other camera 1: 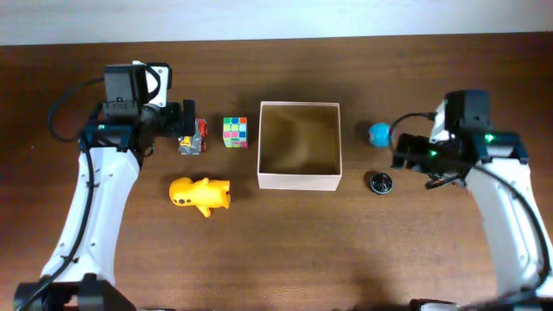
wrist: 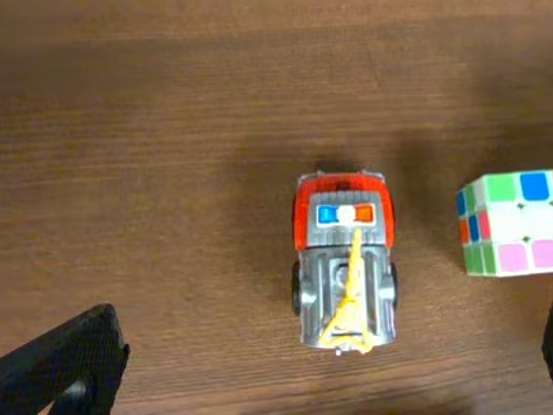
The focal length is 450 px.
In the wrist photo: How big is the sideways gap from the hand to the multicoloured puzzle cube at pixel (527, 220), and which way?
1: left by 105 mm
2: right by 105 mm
2
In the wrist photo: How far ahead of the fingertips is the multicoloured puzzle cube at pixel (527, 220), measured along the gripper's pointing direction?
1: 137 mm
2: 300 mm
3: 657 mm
1
